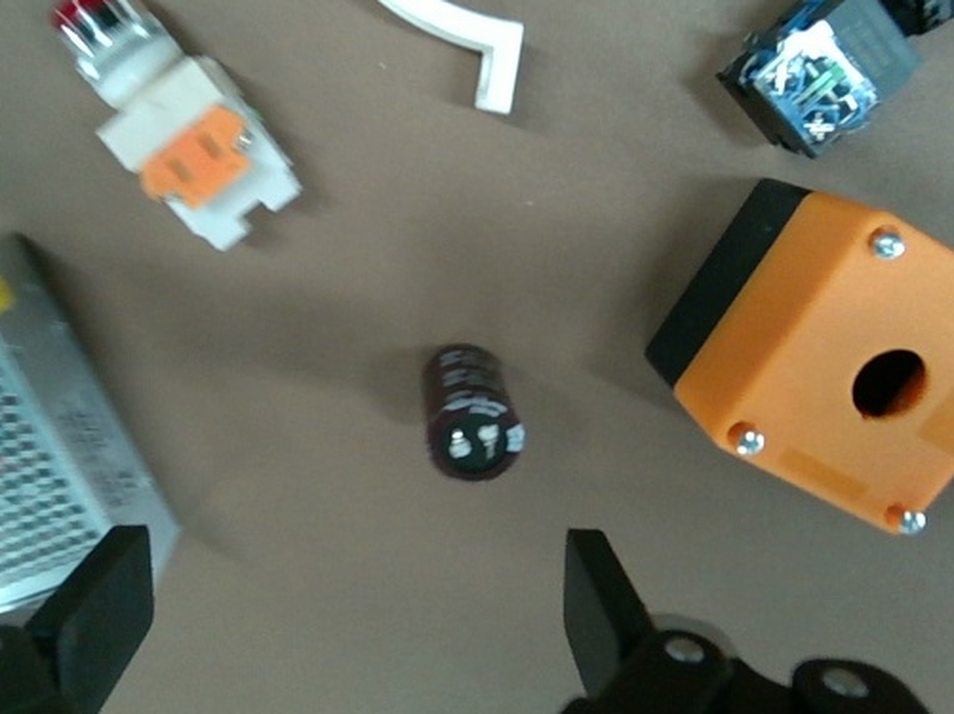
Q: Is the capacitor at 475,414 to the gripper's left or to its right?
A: The capacitor at 475,414? right.
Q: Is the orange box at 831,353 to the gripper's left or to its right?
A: The orange box at 831,353? right.
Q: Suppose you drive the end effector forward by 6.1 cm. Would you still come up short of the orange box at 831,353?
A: no
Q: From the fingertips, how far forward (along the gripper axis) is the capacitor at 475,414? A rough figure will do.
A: About 6 cm along the axis.
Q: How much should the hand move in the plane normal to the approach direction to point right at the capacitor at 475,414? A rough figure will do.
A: You'd move 3 cm to the right and 2 cm up.
